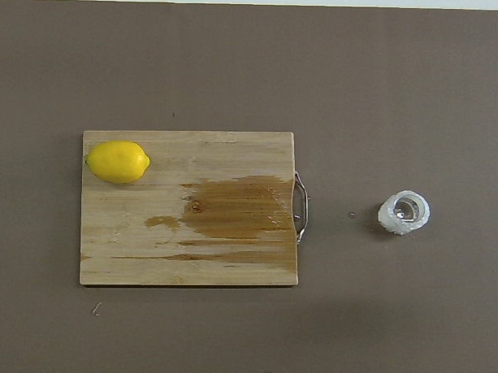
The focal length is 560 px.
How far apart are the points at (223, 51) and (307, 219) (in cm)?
30.9
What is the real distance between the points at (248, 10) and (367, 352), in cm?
58.5
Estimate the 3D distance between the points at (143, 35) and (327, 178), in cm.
38.4
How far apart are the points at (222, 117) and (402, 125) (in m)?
0.292
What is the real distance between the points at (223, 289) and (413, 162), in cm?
36.9
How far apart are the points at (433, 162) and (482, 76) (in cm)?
17.5
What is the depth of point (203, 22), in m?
0.927
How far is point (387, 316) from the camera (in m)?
0.861
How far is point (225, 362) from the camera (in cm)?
85.0
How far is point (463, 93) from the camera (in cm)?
91.7
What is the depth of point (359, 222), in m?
0.885
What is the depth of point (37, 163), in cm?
88.9
